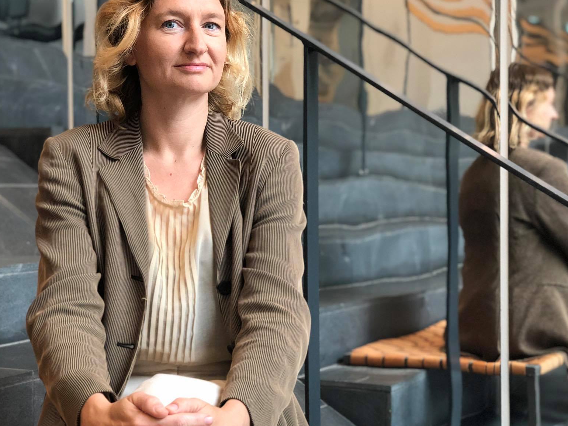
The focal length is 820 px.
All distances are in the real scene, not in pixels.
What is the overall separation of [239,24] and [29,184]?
1.65 m

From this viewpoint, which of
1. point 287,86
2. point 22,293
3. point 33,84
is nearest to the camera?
point 22,293

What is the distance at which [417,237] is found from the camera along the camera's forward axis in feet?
7.91

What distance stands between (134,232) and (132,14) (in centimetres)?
36

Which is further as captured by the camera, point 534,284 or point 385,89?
point 534,284

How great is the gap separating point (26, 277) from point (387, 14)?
134 cm

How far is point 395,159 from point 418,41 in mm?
360

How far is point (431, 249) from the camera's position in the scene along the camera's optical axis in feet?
7.70

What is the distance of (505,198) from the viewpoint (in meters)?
2.20

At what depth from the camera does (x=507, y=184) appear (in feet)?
7.25

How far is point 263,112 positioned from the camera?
8.25 feet

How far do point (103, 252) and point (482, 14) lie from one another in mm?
1389

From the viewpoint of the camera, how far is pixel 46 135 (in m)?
3.05

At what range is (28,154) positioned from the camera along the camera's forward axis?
3.08 meters

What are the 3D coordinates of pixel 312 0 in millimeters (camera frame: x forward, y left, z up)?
(2816, -98, 730)

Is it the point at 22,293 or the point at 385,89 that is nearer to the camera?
the point at 385,89

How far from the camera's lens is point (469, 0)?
2.27 m

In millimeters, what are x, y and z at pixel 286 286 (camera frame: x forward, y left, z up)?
(1312, -3, -118)

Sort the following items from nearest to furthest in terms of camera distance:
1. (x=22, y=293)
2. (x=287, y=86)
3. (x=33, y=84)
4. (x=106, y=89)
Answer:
(x=106, y=89), (x=22, y=293), (x=287, y=86), (x=33, y=84)

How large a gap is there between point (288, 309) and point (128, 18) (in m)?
0.55

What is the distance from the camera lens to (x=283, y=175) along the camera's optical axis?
1397 mm

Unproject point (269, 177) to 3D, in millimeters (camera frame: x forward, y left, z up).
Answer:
(1381, 25, 59)
